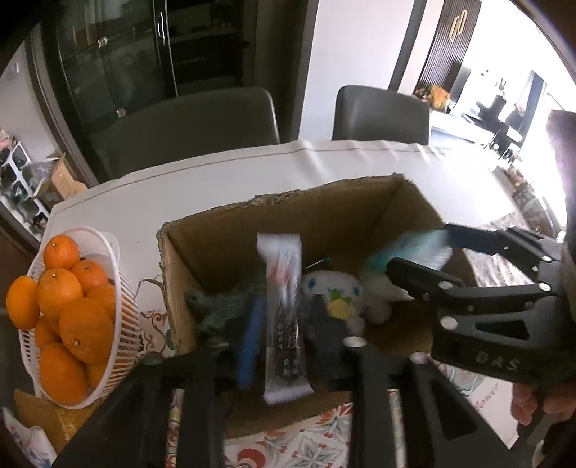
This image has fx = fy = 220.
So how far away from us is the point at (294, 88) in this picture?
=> The camera is 104.3 centimetres from the point at (294, 88).
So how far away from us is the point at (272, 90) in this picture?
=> The camera is 118.6 centimetres from the point at (272, 90).
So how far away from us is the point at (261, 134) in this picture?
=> The camera is 41.1 centimetres from the point at (261, 134).
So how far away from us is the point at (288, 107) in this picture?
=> The camera is 122.1 centimetres from the point at (288, 107).
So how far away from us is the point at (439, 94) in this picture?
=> The camera is 157.2 centimetres from the point at (439, 94).
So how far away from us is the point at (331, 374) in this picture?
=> The camera is 6.5 centimetres from the point at (331, 374).
